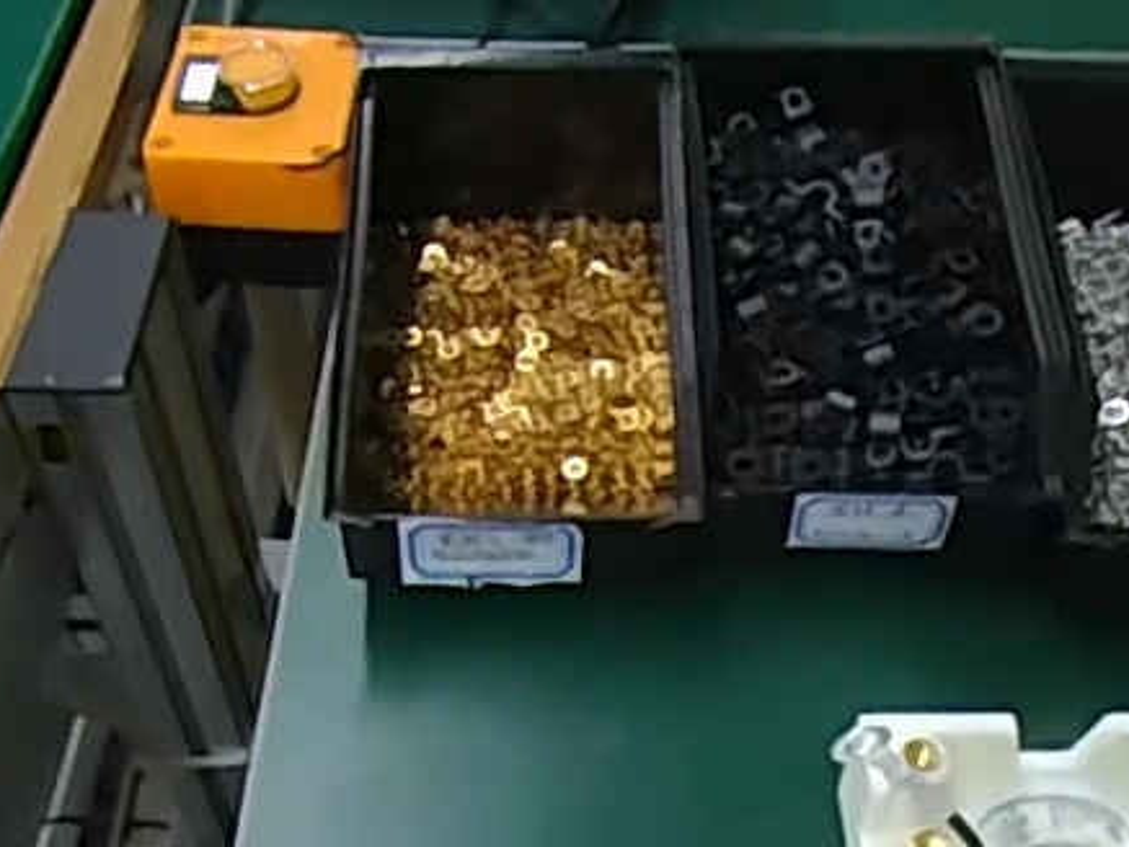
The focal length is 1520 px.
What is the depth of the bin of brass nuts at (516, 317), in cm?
47.9
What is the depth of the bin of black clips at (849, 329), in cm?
47.0
